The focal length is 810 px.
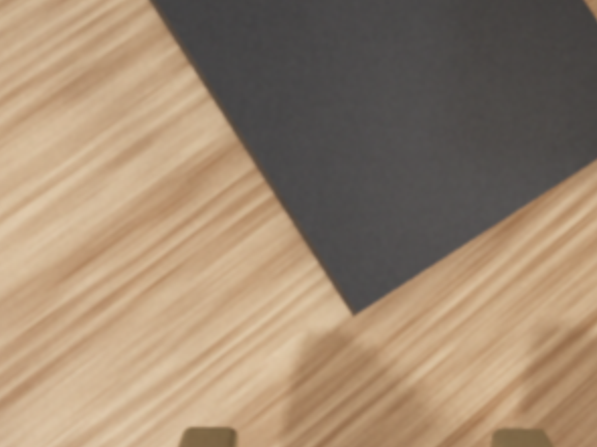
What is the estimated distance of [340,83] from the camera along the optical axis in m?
0.17

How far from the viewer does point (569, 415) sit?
16.4cm

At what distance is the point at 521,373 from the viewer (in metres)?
0.17

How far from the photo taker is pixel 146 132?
0.545 ft

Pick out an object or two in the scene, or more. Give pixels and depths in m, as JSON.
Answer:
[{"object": "tile", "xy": [399, 57], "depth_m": 0.172}]

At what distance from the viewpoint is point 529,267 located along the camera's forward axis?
0.559 ft

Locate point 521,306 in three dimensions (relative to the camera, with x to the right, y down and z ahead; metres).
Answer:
(0.047, 0.017, 0.168)

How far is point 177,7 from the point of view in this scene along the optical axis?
0.551 feet

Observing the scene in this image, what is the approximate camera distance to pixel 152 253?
161 mm

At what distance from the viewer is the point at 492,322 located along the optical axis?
0.17m
